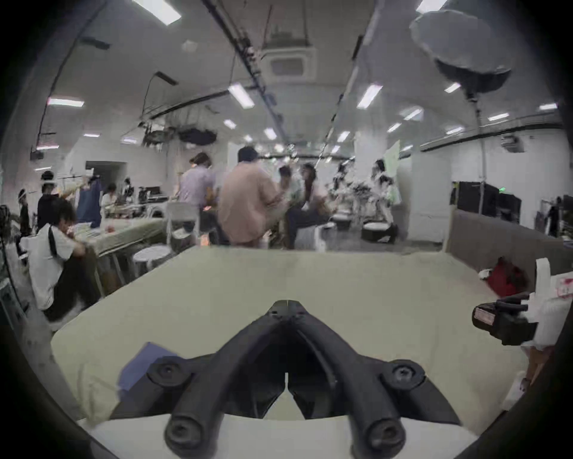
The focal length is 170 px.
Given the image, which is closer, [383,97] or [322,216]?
[322,216]

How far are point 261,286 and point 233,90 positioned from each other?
14.433 ft

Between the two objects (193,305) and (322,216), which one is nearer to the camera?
(193,305)

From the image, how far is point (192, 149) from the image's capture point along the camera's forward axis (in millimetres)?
6384

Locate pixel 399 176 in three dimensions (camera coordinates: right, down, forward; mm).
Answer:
(2497, -1180, 3122)

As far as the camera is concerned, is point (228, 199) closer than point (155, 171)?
Yes

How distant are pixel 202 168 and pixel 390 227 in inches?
118.94

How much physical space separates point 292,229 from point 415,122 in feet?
26.16

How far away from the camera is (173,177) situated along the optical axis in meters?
5.99

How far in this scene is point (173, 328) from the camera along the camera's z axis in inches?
15.02

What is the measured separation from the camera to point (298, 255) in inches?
40.50

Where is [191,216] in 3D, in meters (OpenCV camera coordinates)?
(-0.887, -0.125, 1.414)

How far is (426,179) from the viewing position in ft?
7.92

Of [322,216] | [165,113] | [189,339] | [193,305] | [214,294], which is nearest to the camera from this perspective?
[189,339]

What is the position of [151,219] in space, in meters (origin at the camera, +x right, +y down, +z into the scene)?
(-1.735, -0.138, 1.722)

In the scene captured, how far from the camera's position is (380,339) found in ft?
1.20

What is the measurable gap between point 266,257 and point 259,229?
0.48 meters

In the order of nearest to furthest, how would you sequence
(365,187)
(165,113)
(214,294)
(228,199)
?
(214,294) → (228,199) → (365,187) → (165,113)

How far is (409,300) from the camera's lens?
51.7 centimetres

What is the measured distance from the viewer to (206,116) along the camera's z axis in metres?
5.86

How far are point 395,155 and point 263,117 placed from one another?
5.49 meters

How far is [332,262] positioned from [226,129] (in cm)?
812.2

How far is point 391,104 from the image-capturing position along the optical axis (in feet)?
15.22
